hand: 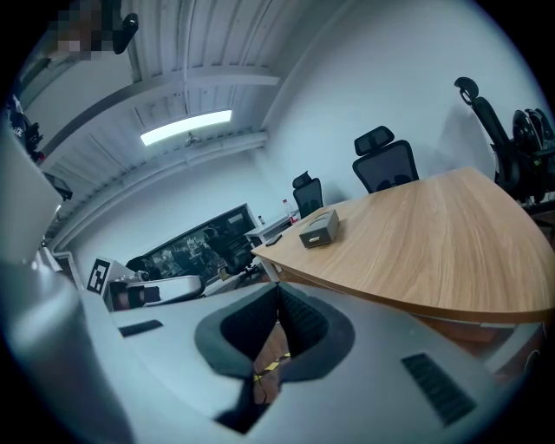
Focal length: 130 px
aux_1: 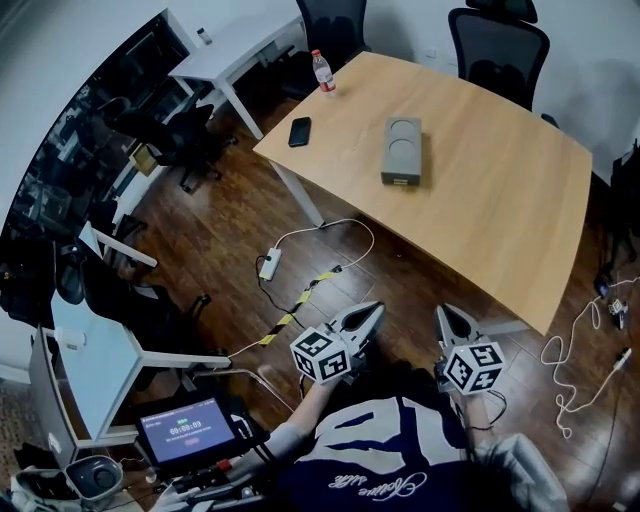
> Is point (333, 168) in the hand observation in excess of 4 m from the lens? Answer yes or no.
No.
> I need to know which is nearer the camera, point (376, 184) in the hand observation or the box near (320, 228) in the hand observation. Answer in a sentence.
That's the box near (320, 228) in the hand observation.
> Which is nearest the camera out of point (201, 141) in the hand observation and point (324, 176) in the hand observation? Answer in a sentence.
The closer one is point (324, 176) in the hand observation.
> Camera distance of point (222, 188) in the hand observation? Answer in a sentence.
I'd say 2.73 m.
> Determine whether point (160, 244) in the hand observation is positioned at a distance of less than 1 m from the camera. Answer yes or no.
No.
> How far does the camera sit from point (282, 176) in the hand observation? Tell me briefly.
Approximately 2.79 m.
